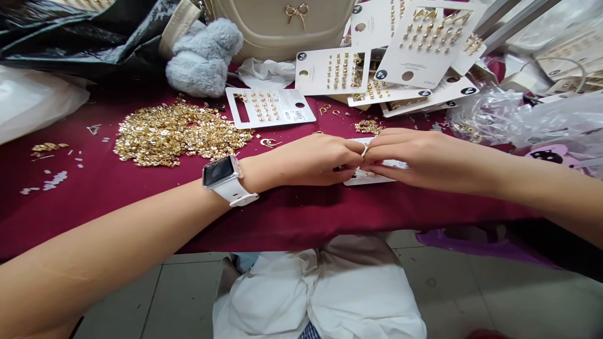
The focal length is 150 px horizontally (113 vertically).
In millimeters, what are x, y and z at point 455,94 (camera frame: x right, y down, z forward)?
(199, -131, 197)

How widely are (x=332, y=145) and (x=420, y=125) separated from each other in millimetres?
222

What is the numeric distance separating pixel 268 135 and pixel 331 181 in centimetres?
11.6

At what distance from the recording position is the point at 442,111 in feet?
0.900

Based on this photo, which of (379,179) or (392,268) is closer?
(379,179)

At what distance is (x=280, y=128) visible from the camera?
0.204 m

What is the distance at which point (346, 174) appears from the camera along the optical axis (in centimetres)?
16.5

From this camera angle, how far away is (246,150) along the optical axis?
0.184 metres

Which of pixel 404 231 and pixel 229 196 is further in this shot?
pixel 404 231

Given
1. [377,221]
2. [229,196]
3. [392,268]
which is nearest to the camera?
[229,196]

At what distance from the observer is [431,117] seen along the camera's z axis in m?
0.262

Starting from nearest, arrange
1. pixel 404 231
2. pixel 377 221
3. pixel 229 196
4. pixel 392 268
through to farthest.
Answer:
pixel 229 196 → pixel 377 221 → pixel 392 268 → pixel 404 231

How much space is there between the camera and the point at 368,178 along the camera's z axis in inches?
7.39

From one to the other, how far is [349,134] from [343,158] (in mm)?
115

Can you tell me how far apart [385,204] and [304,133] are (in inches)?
6.31

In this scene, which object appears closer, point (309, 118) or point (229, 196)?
point (229, 196)

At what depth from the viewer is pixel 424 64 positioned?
0.629ft

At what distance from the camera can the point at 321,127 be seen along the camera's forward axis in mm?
218

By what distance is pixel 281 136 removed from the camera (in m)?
0.200

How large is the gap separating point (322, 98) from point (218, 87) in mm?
149

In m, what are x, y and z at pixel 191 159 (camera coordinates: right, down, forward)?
(-0.131, -0.016, 0.170)

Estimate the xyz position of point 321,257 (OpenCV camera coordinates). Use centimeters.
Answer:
(3.1, 22.9, 28.9)

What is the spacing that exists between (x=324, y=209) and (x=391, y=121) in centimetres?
21.7
